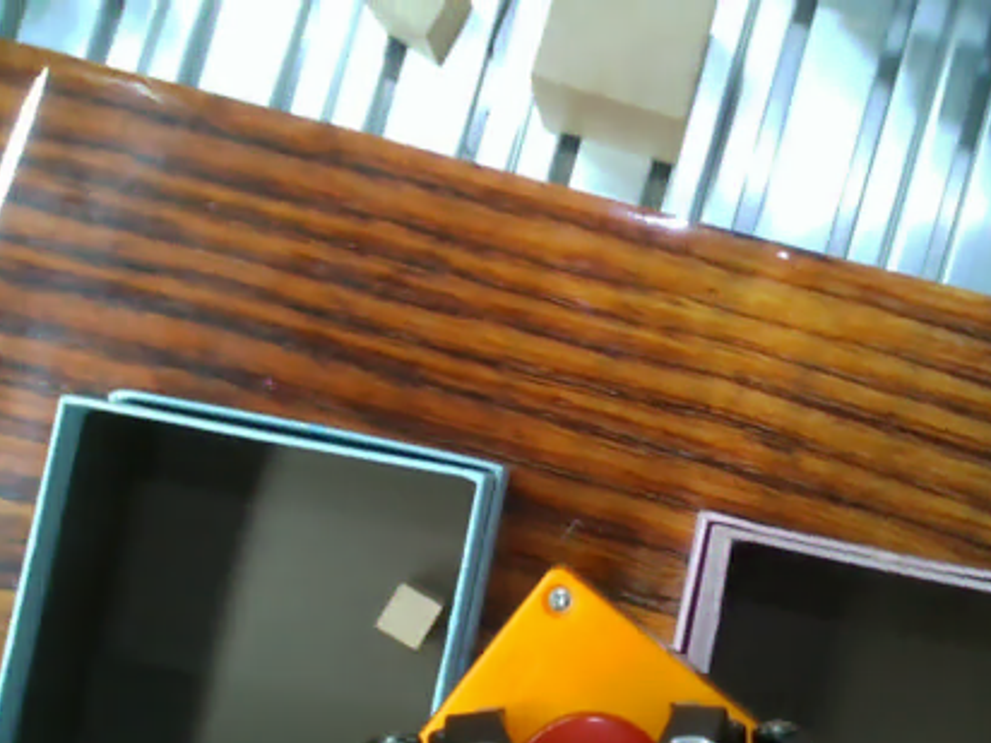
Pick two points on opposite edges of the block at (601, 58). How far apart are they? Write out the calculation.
Actual size: about 5.9 cm
Edges: (542, 44), (696, 82)
Apparent size = sqrt((696 - 542)^2 + (82 - 44)^2) = 159 px
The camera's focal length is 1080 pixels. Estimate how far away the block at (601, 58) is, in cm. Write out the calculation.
Distance from the camera = focal length * actual size / apparent size = 1080 * 5.9 / 159 = 40.1 cm
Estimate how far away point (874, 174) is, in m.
0.456
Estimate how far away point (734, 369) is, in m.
0.450
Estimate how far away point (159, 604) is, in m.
0.440
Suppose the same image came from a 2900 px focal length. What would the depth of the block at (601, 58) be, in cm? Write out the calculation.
Distance from the camera = focal length * actual size / apparent size = 2900 * 5.9 / 159 = 107.6 cm
